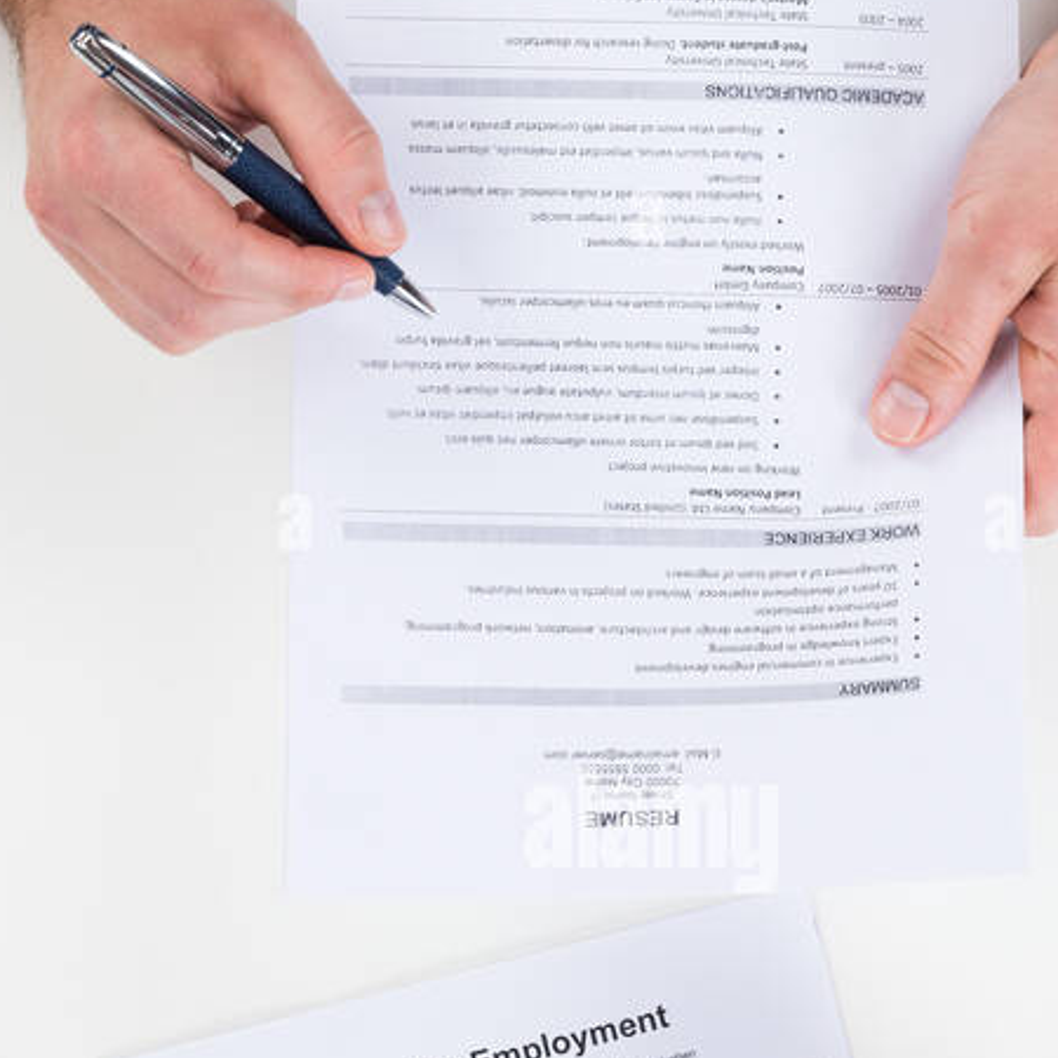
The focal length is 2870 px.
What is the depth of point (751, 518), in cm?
86.0
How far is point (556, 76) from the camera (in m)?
0.87
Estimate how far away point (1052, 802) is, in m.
0.86
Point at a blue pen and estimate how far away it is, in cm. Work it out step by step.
Location: (233, 158)
Edge pixels: (76, 29), (433, 313)
Span in the image = sqrt((433 - 76)^2 + (313 - 29)^2) = 456 px
Real span ≈ 12.9 cm
Distance = focal length * real span / span in the image = 2870 * 12.9 / 456 = 81.2 cm
